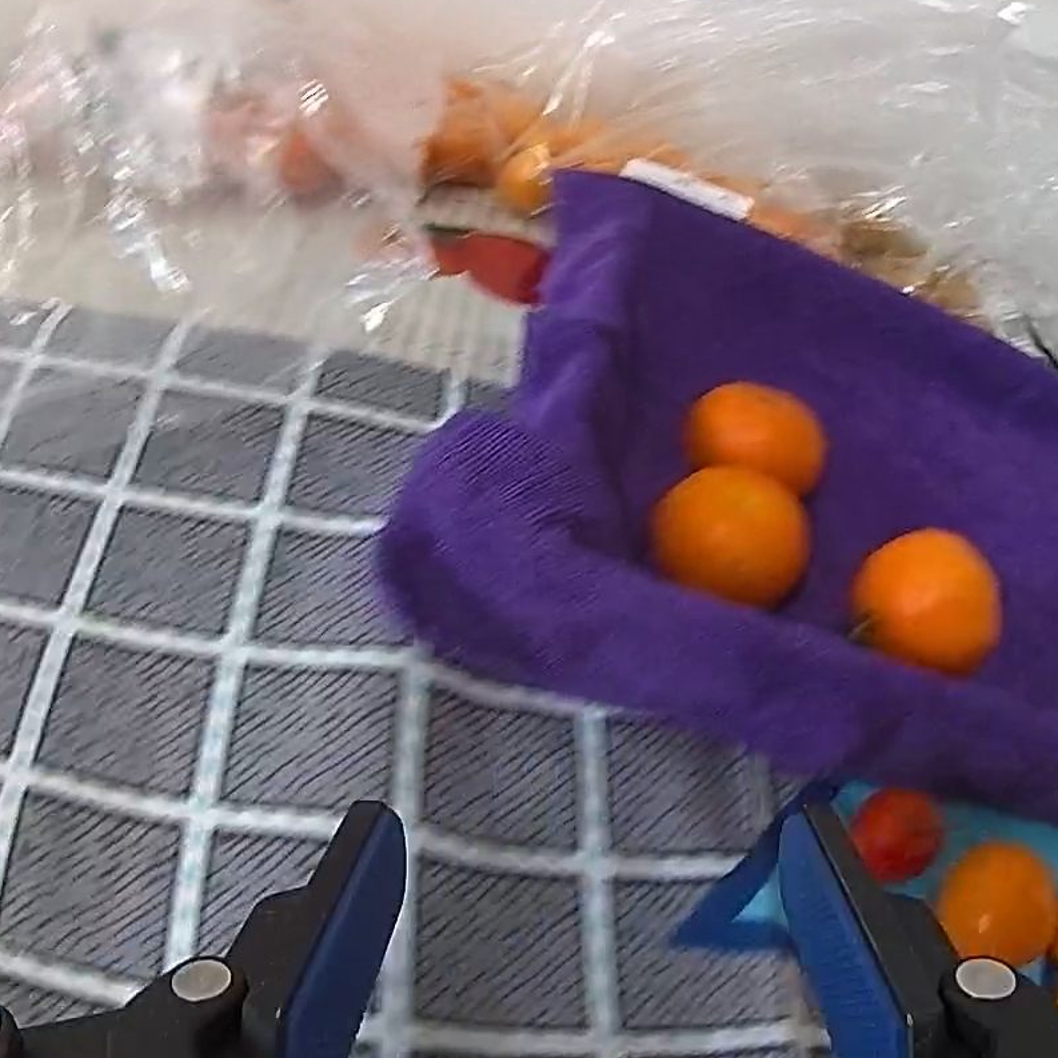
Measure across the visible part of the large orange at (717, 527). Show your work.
Physical size ≈ 4.2 cm
Edge pixels: (654, 507), (809, 557)
Size in the image = √((809 - 654)² + (557 - 507)²) = 163 px
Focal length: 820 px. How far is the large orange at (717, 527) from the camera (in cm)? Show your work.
Depth = focal length × physical size / size in the image = 820 × 4.2 / 163 = 21.1 cm
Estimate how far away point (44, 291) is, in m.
0.196
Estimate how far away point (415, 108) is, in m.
0.259
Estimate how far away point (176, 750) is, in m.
0.154
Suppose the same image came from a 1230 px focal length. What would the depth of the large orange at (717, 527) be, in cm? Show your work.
Depth = focal length × physical size / size in the image = 1230 × 4.2 / 163 = 31.7 cm
